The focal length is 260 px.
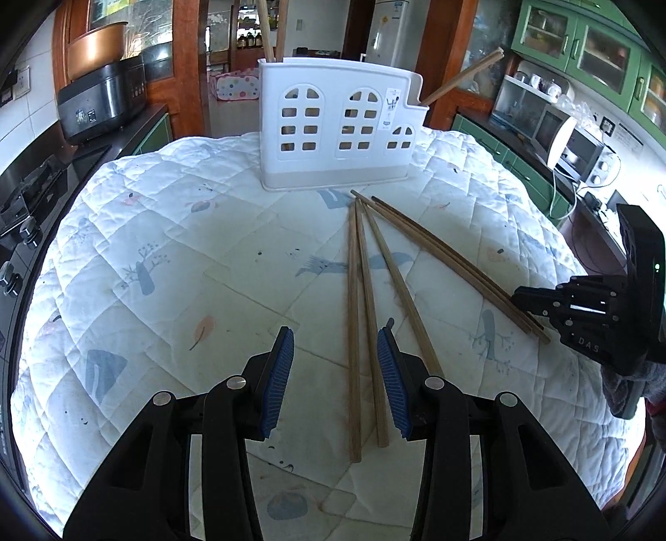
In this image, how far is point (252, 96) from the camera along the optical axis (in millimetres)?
2964

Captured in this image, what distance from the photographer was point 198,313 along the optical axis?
17.0 cm

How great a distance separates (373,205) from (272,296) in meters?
0.148

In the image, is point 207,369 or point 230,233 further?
point 230,233

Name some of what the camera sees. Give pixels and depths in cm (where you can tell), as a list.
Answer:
- white microwave (554,133)
- quilted white cloth (167,250): 20.2 cm
- dark stove (25,200)

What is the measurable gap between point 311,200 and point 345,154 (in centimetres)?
6.4

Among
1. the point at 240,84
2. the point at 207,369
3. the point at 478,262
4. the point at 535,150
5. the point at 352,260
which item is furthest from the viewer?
the point at 240,84

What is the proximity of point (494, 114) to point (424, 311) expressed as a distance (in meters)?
1.516

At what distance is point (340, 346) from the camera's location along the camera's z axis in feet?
0.557

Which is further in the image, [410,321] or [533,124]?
[533,124]

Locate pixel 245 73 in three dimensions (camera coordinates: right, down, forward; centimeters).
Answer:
(-134.9, -294.1, 284.6)

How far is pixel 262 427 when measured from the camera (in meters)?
0.063

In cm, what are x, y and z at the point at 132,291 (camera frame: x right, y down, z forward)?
(-17.5, 1.9, 16.9)

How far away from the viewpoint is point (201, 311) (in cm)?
17.1

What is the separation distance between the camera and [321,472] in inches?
4.51

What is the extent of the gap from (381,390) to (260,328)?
9.2 cm

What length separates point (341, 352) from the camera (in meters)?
0.167

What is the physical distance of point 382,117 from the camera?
23.7cm
